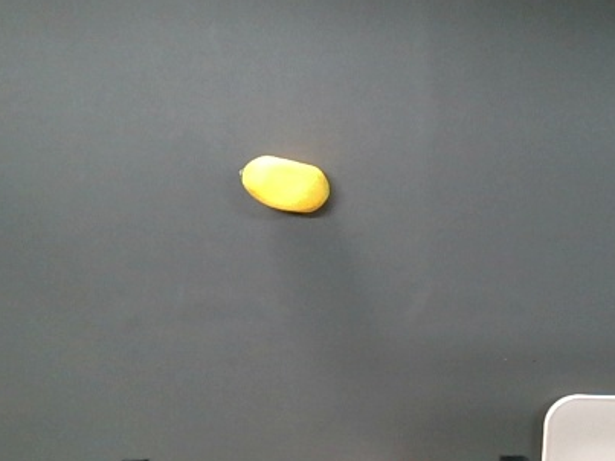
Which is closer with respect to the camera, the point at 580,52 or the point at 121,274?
the point at 580,52

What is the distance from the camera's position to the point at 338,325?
0.606 meters

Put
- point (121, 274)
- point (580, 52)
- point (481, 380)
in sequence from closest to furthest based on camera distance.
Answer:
point (580, 52) → point (481, 380) → point (121, 274)

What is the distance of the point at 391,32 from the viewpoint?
0.577 meters

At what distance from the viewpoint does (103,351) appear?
0.640 meters

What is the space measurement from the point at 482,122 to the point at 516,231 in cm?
11.2

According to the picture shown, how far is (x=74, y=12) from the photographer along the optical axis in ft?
2.018

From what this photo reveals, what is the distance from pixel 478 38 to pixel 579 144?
142mm

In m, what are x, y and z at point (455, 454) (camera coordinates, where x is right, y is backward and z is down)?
(0.157, -0.601, 0.237)

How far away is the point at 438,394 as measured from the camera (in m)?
0.599

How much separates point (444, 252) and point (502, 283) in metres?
0.067

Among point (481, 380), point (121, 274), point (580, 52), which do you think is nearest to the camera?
point (580, 52)

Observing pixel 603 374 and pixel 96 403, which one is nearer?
pixel 603 374

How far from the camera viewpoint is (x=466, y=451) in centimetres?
59.9

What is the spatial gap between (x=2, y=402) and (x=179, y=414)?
19.3cm

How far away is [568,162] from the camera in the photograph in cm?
56.4

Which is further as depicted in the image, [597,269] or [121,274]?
[121,274]

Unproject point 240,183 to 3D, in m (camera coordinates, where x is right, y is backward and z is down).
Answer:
(-0.066, -0.608, -0.046)

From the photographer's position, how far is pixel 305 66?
23.25 inches

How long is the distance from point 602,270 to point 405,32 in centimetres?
30.5

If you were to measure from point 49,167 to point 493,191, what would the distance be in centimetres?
44.9

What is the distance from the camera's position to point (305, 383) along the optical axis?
2.019 feet

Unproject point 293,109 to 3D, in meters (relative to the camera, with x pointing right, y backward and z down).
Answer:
(-0.012, -0.596, -0.118)
